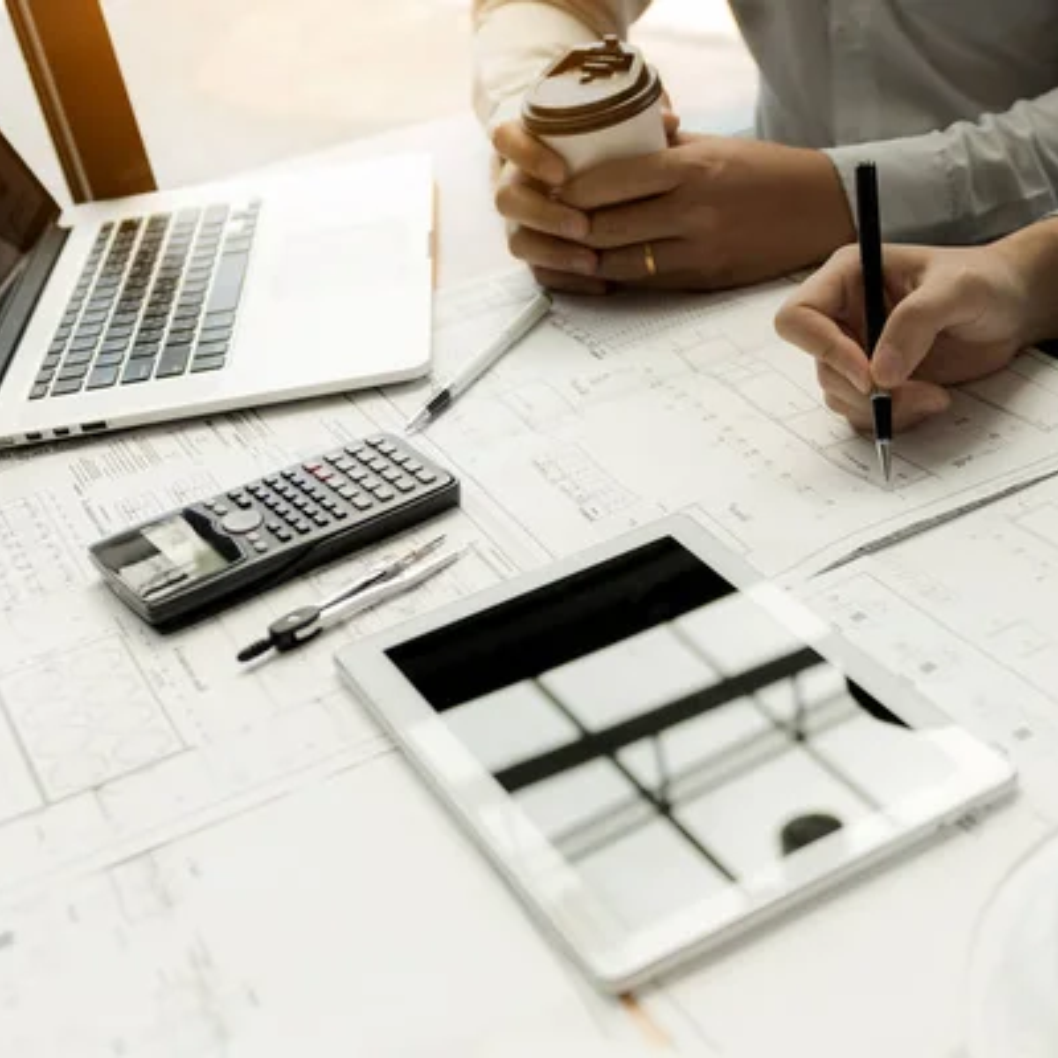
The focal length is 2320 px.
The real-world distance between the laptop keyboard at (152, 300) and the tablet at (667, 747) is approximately 20.4in.
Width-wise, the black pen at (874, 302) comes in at 0.4in.
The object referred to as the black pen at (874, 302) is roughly 6.0in long.
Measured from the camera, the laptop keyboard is 51.0in away.
